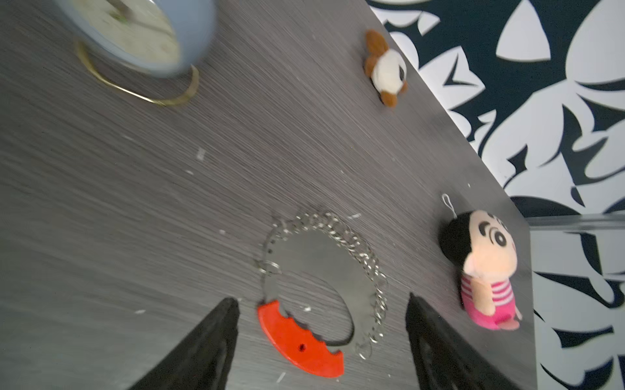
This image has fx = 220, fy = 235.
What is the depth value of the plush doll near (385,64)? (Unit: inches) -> The plush doll near (385,64) sits about 13.0 inches away.
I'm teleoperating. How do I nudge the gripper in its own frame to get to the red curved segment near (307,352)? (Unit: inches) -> Travel 0.5 inches left, 6.0 inches down and 2.6 inches forward.
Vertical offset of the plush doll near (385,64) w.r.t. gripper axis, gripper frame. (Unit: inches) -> 3.7 inches up in the tool frame.
